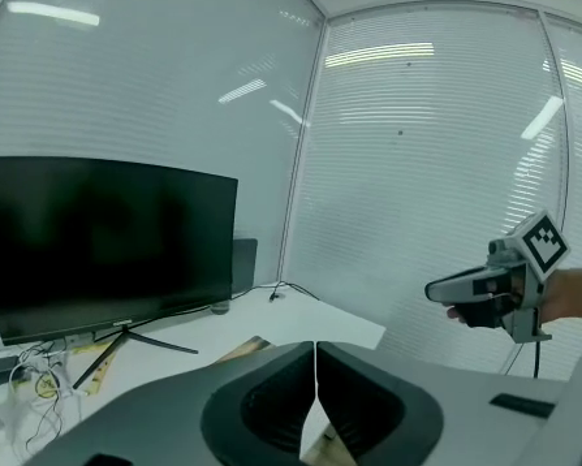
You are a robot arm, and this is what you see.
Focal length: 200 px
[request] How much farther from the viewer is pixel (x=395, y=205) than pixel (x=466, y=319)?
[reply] 48.0 centimetres.
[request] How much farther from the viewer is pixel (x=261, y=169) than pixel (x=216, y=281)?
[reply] 27.4 centimetres.
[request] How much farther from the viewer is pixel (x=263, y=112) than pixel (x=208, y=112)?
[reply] 16.4 centimetres.
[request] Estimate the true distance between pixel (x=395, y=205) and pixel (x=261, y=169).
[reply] 55.1 centimetres.
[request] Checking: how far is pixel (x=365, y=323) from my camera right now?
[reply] 67.1 centimetres.
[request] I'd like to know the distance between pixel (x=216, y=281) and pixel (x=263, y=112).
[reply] 65.9 centimetres.
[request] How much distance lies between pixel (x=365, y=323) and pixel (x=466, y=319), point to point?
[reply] 52.8 centimetres.
